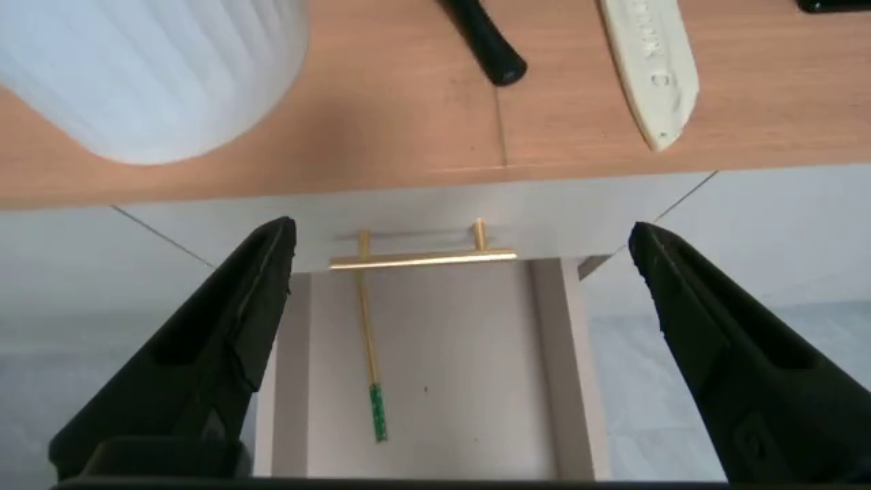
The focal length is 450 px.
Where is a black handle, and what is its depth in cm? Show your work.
Pixel: (504, 66)
Edge pixels: (471, 47), (497, 28)
Apparent size = √((497 - 471)² + (47 - 28)²) = 32 px
Real size ≈ 1.9 cm
Depth = focal length · real size / apparent size = 450 · 1.9 / 32 = 26.7 cm
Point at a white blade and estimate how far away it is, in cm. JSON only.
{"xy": [651, 52], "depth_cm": 26.7}
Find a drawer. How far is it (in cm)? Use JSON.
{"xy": [566, 218], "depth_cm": 37.0}
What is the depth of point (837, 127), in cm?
27.3
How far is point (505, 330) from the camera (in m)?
0.623
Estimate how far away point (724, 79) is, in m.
0.280
